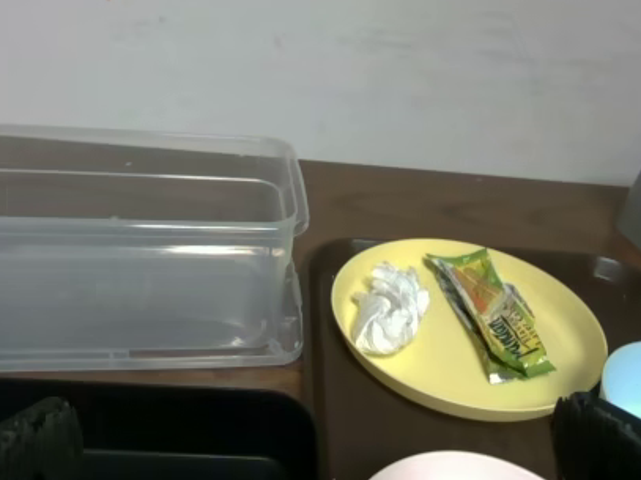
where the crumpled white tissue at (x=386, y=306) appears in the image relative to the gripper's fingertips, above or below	Above.
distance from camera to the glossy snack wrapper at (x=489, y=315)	35.6 cm.
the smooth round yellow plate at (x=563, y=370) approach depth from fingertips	18.8 cm.
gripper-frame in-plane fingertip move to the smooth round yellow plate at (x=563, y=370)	Right by 16.1 cm; down by 14.7 cm.
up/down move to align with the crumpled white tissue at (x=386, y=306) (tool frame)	Down by 11.6 cm.
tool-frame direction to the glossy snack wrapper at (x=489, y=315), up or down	Down.
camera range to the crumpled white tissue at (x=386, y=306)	34.0 cm.
